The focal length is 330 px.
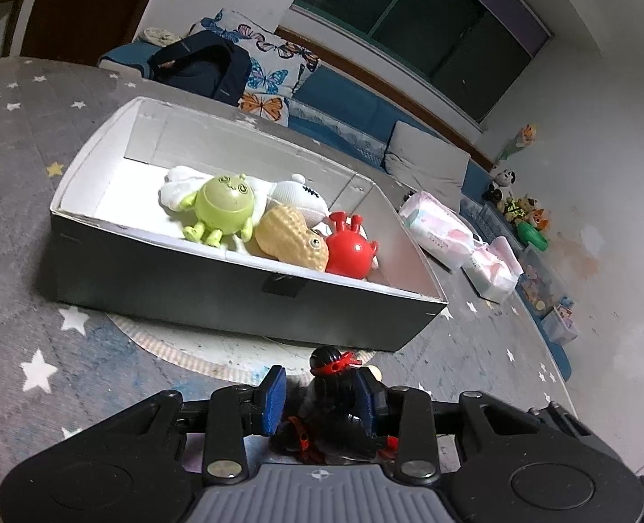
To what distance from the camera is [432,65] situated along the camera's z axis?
2426mm

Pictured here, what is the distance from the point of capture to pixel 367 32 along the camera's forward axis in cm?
219.1

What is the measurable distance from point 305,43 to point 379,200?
189.3 centimetres

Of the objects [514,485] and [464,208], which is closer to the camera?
[514,485]

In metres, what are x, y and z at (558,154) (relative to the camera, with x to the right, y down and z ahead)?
(1.822, -0.886, 2.004)

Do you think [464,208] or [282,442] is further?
[464,208]

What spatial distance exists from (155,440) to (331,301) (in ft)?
0.52

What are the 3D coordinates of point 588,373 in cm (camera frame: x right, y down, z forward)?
(166.2, 64.2, 147.5)

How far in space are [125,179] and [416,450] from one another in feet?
1.03

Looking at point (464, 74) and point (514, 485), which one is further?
point (464, 74)

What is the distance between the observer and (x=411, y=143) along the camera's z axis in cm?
193.3

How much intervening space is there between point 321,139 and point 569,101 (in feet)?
7.07

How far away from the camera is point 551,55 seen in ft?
6.87

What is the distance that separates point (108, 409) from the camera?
13.8 centimetres

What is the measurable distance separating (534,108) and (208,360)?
3.17 m

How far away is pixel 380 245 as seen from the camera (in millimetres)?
352

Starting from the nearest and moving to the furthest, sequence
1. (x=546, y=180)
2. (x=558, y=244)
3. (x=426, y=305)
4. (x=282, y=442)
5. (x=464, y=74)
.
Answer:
(x=282, y=442)
(x=426, y=305)
(x=558, y=244)
(x=546, y=180)
(x=464, y=74)

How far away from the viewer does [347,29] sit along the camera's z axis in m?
2.11

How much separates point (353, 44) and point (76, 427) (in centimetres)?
261.2

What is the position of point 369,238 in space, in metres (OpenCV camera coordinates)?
(0.054, -0.026, 0.370)

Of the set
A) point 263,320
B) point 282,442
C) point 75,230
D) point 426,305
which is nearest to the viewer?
point 75,230

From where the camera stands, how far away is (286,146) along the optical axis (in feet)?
1.08

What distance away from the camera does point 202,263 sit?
16.2 cm
